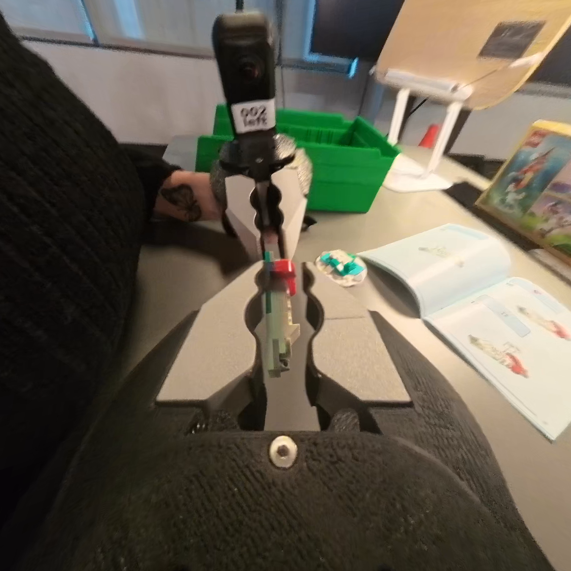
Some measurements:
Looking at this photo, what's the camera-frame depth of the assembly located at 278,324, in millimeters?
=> around 134 millimeters
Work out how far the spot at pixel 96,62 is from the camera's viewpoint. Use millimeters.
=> around 2027 millimeters
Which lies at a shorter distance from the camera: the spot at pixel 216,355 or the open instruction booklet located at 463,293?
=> the spot at pixel 216,355
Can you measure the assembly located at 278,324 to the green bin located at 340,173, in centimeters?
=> around 30.5 centimeters
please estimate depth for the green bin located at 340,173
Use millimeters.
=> around 357 millimeters
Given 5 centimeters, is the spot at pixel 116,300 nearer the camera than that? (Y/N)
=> N
